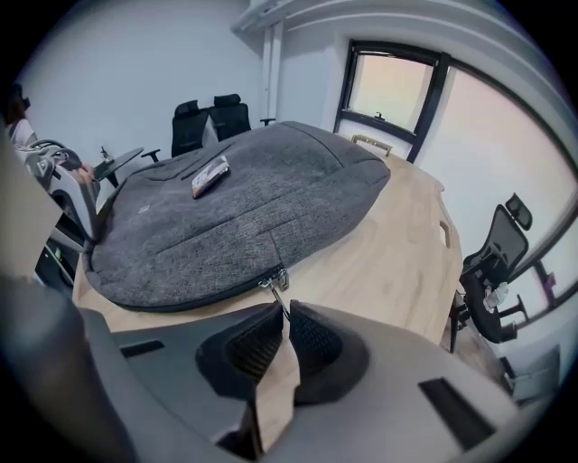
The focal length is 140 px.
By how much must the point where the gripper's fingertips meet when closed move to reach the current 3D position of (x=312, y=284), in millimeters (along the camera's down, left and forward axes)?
(-1, -33, 33)

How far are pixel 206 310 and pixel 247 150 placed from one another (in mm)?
210

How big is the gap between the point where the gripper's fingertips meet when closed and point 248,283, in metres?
0.032

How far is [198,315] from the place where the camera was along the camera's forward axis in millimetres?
109

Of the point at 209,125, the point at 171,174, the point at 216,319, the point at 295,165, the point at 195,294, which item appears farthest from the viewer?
the point at 209,125

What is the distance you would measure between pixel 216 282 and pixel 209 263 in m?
0.018

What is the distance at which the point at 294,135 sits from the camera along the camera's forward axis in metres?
0.174

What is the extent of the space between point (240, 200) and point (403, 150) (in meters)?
1.595

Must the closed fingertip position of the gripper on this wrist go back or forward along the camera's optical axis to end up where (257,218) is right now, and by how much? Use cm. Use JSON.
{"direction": "forward", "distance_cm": 2.5}

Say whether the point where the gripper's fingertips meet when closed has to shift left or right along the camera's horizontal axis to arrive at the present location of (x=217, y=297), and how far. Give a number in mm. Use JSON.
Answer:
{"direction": "left", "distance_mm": 57}

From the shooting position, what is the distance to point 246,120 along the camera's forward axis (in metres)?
1.392

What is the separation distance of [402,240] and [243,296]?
0.819 feet

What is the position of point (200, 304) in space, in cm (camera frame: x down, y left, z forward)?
(6.3, 8.0, 10.5)

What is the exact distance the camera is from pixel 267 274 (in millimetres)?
122

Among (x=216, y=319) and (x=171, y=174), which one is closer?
(x=216, y=319)

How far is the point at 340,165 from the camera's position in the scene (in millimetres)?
152

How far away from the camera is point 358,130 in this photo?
1180 millimetres

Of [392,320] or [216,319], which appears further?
[392,320]

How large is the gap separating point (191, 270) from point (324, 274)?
136mm

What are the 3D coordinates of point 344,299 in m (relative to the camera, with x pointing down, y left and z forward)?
(0.067, -0.058, 0.129)

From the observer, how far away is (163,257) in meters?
0.112

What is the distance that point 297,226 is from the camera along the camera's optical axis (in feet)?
0.423

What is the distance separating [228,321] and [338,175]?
174 mm

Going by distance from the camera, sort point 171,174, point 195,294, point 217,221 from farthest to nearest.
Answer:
1. point 171,174
2. point 217,221
3. point 195,294

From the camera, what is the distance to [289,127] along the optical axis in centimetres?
19.0

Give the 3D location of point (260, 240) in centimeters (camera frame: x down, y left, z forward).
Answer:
(0.5, 2.6, 12.3)

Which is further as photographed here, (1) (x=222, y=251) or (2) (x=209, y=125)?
(2) (x=209, y=125)
